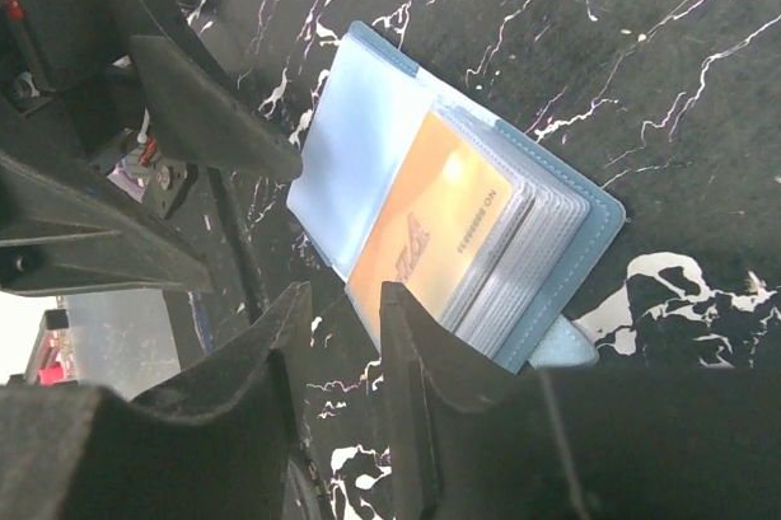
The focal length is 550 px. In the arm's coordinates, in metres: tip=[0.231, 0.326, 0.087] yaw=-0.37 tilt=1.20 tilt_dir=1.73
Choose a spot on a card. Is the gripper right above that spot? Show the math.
Card: pixel (450, 195)
Where the gripper would land: (469, 283)
Error right in the picture ≈ -0.007 m
Error up in the picture ≈ 0.030 m
Picture right, in the arm's axes = (cos(yaw), sin(yaw)) = (cos(-0.37), sin(-0.37)) = (0.932, -0.362)
Picture up, in the arm's axes = (-sin(yaw), cos(yaw)) = (0.362, 0.932)
Move = error right × picture right + error up × picture up = -0.007 × (0.932, -0.362) + 0.030 × (0.362, 0.932) = (0.004, 0.030) m
New position = tip + move = (0.231, 0.326) + (0.004, 0.030) = (0.235, 0.356) m
Length of the move = √(0.004² + 0.030²) = 0.030 m
Lined up (within 0.02 m)? 0.030 ≥ 0.02, so no
